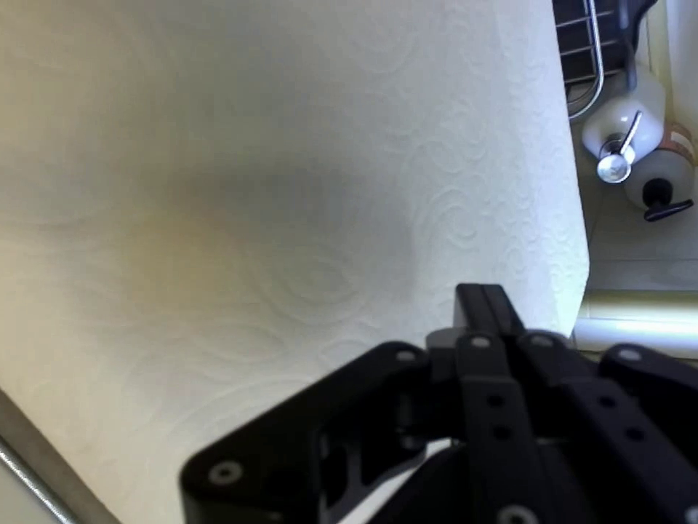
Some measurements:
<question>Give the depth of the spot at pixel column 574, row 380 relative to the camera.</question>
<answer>103 mm.</answer>
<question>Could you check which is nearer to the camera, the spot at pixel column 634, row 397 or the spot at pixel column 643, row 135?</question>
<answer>The spot at pixel column 634, row 397.</answer>
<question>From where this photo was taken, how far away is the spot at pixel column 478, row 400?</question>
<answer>96 mm.</answer>
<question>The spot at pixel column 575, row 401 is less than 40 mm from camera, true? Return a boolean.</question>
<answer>False</answer>
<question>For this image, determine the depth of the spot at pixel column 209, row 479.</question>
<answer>85 mm.</answer>
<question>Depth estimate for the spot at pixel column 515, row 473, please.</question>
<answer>76 mm.</answer>
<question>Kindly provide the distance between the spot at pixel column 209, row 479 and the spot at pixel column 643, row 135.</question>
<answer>528 mm.</answer>
